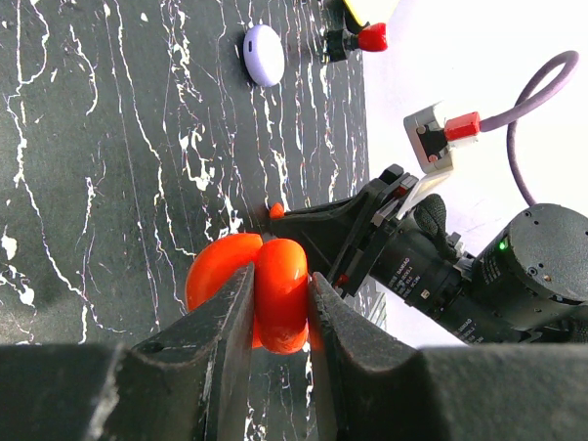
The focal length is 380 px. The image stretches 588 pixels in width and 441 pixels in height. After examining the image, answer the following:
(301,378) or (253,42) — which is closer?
(253,42)

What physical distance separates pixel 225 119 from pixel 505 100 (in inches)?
22.99

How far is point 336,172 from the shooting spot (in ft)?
1.819

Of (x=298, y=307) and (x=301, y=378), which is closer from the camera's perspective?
(x=298, y=307)

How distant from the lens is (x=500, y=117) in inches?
8.66

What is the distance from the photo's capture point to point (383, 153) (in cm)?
77.0

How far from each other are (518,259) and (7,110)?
0.245 metres

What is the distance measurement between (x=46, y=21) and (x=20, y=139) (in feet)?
0.181

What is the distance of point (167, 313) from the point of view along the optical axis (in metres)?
0.232

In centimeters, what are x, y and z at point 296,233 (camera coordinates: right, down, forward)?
(0.2, 1.1, 32.7)

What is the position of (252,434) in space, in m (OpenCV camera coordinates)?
(-0.036, 0.184, 0.323)

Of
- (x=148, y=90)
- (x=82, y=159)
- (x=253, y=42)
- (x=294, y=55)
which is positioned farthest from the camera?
(x=294, y=55)

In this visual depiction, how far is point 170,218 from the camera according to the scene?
0.772 ft

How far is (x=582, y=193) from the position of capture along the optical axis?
662 mm

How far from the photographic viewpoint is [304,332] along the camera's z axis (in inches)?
5.67

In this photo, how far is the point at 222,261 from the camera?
0.491 feet

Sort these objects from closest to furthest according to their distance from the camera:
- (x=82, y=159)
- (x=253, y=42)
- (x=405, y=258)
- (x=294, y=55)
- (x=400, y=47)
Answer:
(x=82, y=159), (x=405, y=258), (x=253, y=42), (x=294, y=55), (x=400, y=47)

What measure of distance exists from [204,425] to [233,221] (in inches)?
9.66

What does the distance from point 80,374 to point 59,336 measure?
0.166 meters

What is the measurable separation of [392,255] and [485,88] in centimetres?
54.8

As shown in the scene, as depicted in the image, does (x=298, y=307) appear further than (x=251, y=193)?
No

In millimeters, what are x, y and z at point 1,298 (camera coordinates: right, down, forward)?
(-115, 31, 146)

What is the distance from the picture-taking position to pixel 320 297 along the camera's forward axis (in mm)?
111
